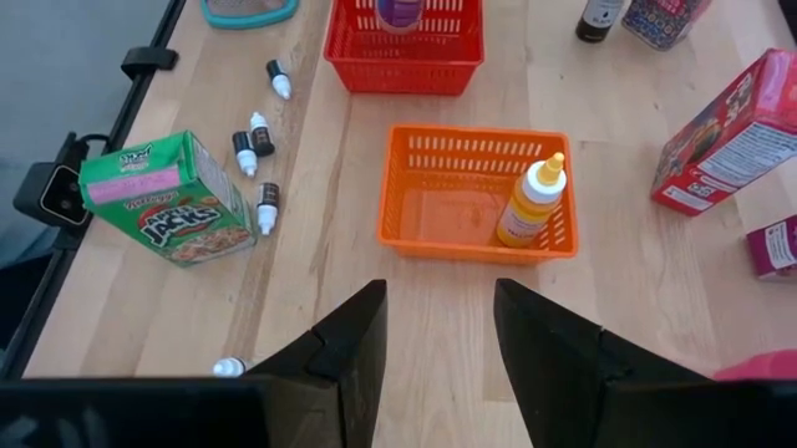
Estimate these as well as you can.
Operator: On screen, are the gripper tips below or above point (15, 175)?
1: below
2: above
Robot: 1
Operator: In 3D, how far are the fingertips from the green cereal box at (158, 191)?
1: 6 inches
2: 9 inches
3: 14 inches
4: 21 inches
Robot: 2
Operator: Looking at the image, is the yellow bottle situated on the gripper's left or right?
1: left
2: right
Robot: 2
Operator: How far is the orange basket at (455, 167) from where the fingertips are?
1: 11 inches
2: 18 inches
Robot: 1
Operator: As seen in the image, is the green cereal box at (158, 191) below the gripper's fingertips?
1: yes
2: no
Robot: 2
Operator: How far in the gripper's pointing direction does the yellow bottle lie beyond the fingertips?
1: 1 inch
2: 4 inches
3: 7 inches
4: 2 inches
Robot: 3
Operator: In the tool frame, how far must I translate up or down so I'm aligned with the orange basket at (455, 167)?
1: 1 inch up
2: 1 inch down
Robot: 2
